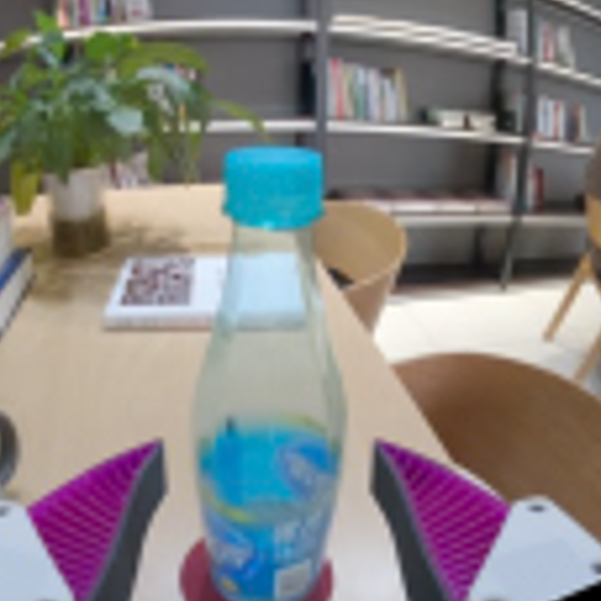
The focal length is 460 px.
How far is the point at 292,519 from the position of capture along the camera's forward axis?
170mm

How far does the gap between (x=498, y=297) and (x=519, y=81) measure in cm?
120.1

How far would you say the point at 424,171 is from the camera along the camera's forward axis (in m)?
2.329

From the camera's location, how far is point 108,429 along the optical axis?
33.6cm

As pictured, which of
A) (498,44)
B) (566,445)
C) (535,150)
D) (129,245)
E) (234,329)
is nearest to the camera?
(234,329)

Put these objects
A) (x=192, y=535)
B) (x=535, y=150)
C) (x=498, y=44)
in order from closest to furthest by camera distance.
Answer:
(x=192, y=535) < (x=498, y=44) < (x=535, y=150)

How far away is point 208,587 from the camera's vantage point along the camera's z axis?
0.222 m

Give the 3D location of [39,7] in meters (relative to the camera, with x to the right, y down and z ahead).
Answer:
(-1.147, -1.301, 1.498)

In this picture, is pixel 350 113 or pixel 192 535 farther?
pixel 350 113

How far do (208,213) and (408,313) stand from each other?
4.677 ft

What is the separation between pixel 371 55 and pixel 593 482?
2.074 metres

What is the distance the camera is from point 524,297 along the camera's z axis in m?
2.272

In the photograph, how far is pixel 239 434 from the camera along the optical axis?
0.499 feet

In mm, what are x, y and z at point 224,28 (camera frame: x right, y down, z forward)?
(-283, -1060, 1564)

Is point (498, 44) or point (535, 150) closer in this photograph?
point (498, 44)

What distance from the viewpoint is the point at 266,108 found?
198.7 cm

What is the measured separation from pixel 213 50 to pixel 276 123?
1.653ft

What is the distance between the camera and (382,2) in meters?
1.831

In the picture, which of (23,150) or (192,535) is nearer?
(192,535)

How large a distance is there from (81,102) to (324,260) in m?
0.684

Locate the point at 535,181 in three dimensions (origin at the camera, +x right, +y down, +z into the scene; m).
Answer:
(1.314, -0.627, 2.256)

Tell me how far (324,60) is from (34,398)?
5.488 feet

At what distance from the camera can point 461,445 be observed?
1.737 ft
